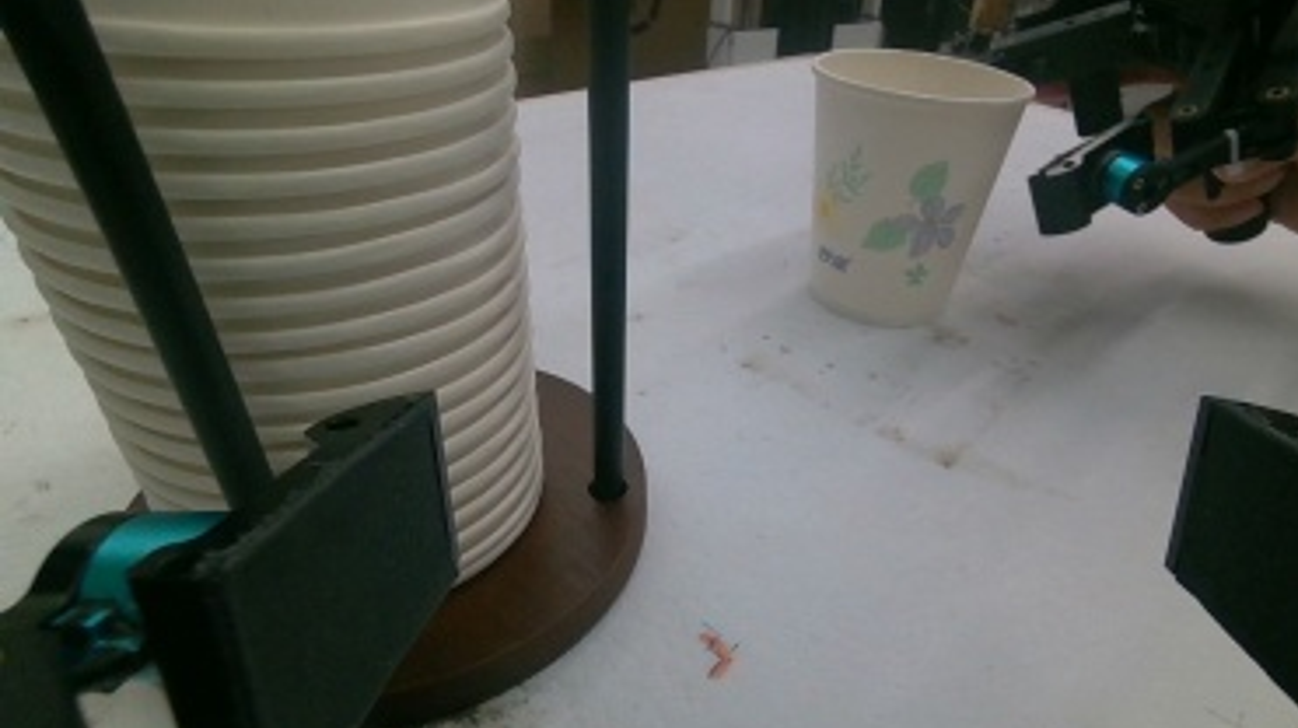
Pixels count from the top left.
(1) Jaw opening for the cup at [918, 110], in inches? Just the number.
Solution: 2.2
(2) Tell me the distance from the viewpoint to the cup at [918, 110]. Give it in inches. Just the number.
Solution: 8.8
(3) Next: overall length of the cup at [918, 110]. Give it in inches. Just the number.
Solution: 3.9
